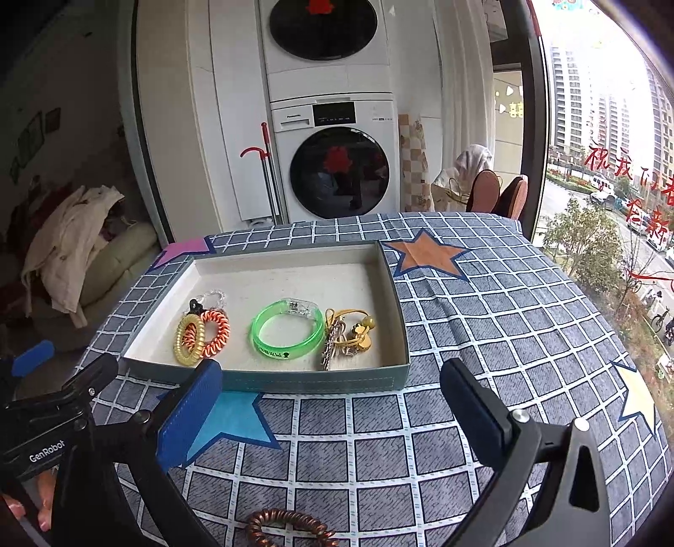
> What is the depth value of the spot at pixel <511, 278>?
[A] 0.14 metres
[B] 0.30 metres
B
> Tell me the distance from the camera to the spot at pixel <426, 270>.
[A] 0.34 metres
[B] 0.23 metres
A
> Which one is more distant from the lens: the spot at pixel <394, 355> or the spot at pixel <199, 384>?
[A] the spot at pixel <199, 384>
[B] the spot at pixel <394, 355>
B
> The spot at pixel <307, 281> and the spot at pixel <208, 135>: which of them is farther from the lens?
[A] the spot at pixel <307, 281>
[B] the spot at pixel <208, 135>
B
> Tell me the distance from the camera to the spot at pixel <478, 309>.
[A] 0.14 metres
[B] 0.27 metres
B
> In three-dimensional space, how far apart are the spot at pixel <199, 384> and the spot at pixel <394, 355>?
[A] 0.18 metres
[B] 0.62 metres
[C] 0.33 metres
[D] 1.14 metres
A
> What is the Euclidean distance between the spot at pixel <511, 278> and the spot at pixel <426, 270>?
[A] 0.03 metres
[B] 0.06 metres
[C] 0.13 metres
C
